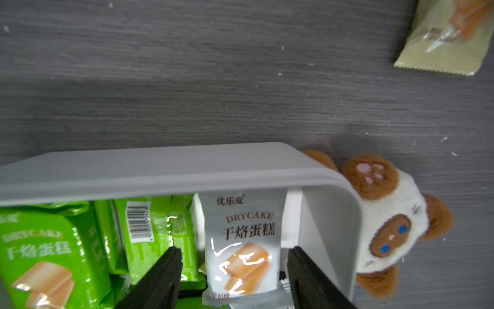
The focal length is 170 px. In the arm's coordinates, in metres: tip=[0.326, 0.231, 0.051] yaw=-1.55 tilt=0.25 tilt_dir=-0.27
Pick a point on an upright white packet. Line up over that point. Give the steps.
Upright white packet: pixel (243, 240)
Spot straight below the gripper: (240, 246)
Offset right in the image ≈ 0.002 m
Offset up in the image ≈ 0.004 m
Image right, in the arm's axes = (cos(yaw), sin(yaw)) = (cos(-1.55), sin(-1.55)) = (0.021, -1.000)
Image up, in the arm's axes = (-sin(yaw), cos(yaw)) = (1.000, 0.021)
Move = offset right × image right + offset up × image up = 0.002 × (0.021, -1.000) + 0.004 × (1.000, 0.021) = (0.004, -0.002) m
Goal = tip + move = (0.326, 0.231) + (0.004, -0.002) = (0.330, 0.229) m
Distance to move = √(0.004² + (-0.002)²) = 0.004 m
Lined up already (within 0.02 m)? 0.004 < 0.02, so yes
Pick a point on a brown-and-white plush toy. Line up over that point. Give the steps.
Brown-and-white plush toy: pixel (387, 227)
Spot straight below the gripper: (240, 246)
Offset right in the image ≈ 0.090 m
Offset up in the image ≈ 0.008 m
Image right, in the arm's axes = (cos(yaw), sin(yaw)) = (cos(-1.55), sin(-1.55)) = (0.021, -1.000)
Image up, in the arm's axes = (-sin(yaw), cos(yaw)) = (1.000, 0.021)
Move = offset right × image right + offset up × image up = 0.090 × (0.021, -1.000) + 0.008 × (1.000, 0.021) = (0.010, -0.090) m
Goal = tip + move = (0.326, 0.231) + (0.010, -0.090) = (0.336, 0.141) m
Distance to move = √(0.010² + (-0.090)²) = 0.091 m
Lined up already (within 0.02 m)? 0.091 ≥ 0.02, so no
